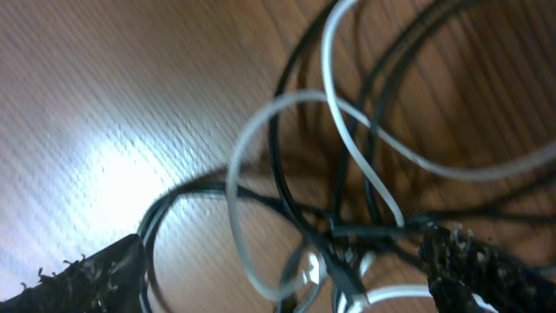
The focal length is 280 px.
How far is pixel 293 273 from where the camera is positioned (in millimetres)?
169

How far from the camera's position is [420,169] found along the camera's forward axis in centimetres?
15.1

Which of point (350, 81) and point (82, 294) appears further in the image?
point (350, 81)

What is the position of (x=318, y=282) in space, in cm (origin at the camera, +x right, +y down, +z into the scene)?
(2.6, 7.6, 16.8)

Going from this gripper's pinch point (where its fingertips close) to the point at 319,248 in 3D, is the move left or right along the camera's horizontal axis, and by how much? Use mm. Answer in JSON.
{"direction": "right", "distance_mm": 22}

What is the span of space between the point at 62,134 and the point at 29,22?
59 mm

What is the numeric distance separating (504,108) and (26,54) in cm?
25.1

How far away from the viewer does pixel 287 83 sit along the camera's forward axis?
14.5 cm

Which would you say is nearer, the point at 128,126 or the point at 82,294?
the point at 82,294

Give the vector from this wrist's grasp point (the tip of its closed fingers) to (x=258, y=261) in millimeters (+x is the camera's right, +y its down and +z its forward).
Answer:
(-10, 28, 73)

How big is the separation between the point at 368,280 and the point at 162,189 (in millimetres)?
133

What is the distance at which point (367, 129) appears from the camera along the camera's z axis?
14.8 centimetres

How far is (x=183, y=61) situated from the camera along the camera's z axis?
0.14m

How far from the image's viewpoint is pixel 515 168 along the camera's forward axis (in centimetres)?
14.9

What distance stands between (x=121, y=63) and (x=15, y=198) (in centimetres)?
10.7

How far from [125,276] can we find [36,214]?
0.427 feet

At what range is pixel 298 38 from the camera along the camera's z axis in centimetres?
14.0

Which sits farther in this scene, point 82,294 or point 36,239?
point 36,239

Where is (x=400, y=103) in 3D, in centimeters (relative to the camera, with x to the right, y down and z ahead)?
(6.4, -2.7, 14.4)

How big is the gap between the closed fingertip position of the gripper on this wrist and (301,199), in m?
0.07

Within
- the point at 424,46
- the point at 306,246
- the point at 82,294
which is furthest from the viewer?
the point at 306,246

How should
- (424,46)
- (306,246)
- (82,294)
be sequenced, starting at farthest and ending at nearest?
(306,246), (424,46), (82,294)

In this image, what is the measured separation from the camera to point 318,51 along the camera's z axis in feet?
0.46

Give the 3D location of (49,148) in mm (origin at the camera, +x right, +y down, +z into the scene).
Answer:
(-129, -4, 159)

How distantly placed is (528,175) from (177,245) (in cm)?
20.0

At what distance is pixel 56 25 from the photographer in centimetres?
14.5

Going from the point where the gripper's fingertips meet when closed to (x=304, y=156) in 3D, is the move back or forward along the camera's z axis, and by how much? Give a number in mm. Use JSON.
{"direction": "forward", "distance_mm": 58}
